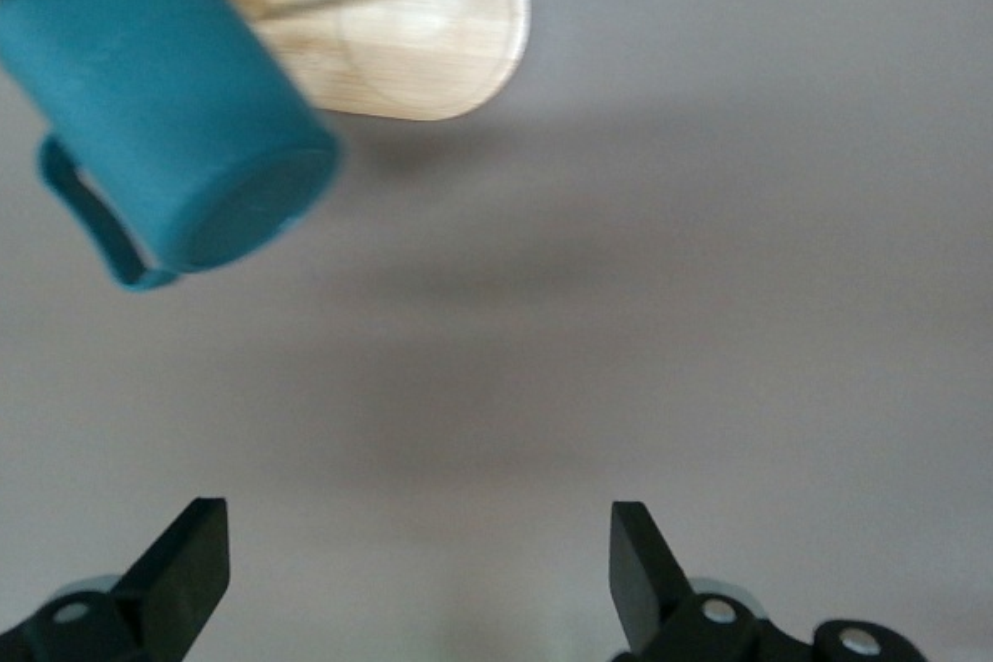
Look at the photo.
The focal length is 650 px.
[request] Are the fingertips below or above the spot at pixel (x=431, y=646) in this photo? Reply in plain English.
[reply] In the photo, the fingertips are above the spot at pixel (x=431, y=646).
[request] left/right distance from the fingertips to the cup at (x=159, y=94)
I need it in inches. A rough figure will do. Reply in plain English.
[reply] Taken left-right from the claw, the cup at (x=159, y=94) is located 3 in to the left.
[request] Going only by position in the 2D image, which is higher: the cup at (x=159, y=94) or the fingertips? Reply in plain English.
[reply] The cup at (x=159, y=94) is higher in the 2D image.
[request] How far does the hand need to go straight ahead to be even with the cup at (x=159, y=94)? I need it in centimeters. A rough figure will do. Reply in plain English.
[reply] The axial distance from the jaws to the cup at (x=159, y=94) is 4 cm.
